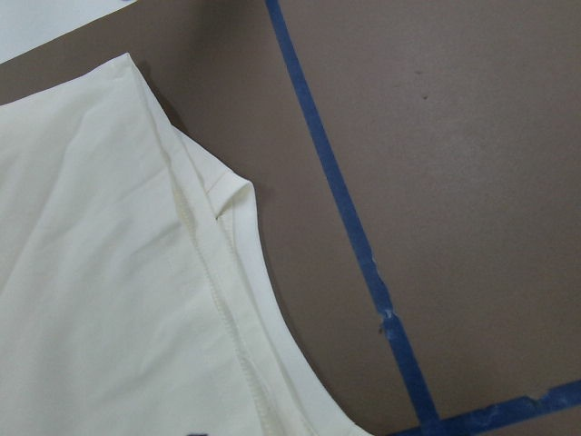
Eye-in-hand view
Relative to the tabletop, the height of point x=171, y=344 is 0.0 centimetres.
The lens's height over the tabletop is 23.9 centimetres.
